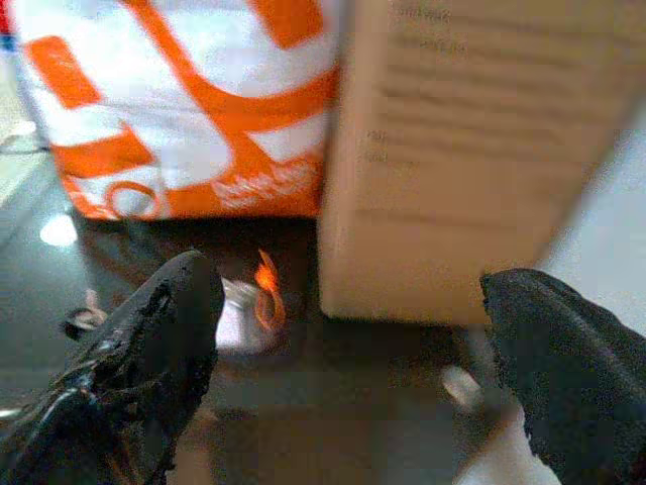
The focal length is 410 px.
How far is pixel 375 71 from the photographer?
0.763ft

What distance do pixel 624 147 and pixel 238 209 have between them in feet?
1.084

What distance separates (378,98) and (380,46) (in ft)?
0.091

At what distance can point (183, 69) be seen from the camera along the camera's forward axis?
13.31 inches

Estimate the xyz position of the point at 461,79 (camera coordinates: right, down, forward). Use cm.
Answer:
(7.8, -8.8, 23.0)

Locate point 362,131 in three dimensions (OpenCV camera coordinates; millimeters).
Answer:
(25, -66, 257)

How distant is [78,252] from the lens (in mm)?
402

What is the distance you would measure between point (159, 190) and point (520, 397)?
38.9 cm

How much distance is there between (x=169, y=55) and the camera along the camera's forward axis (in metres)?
0.332

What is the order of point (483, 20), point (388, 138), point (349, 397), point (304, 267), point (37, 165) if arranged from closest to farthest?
point (483, 20)
point (388, 138)
point (349, 397)
point (304, 267)
point (37, 165)

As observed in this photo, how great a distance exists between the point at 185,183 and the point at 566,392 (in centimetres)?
38.5

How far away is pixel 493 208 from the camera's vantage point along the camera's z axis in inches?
11.44

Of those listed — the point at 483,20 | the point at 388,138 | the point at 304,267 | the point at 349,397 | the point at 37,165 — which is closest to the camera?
the point at 483,20

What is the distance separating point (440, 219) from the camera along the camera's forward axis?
0.974 feet

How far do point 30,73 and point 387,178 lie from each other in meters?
0.334

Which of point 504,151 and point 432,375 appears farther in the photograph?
point 432,375

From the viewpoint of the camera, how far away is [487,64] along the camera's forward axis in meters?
0.225

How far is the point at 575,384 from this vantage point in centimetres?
7.0

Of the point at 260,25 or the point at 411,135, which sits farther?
the point at 260,25

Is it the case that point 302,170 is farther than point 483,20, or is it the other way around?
point 302,170

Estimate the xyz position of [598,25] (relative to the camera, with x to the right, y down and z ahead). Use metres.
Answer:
(0.144, -0.110, 0.215)

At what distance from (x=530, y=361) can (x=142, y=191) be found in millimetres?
399

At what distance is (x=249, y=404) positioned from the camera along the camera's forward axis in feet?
0.996
